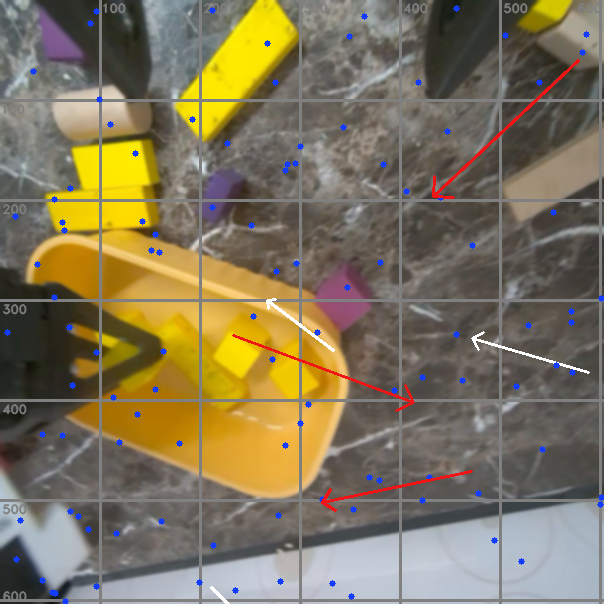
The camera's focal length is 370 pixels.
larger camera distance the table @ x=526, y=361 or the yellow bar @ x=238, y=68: table
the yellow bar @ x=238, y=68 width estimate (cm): 3
